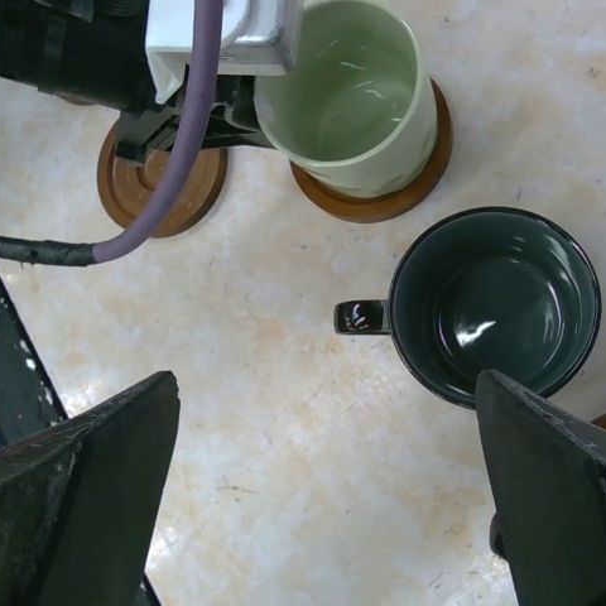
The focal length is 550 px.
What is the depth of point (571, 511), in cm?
9.1
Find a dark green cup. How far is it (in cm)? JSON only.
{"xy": [491, 306], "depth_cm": 31.3}
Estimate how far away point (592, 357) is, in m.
0.31
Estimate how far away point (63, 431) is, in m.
0.10
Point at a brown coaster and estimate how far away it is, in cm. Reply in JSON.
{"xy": [354, 208], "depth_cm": 35.4}
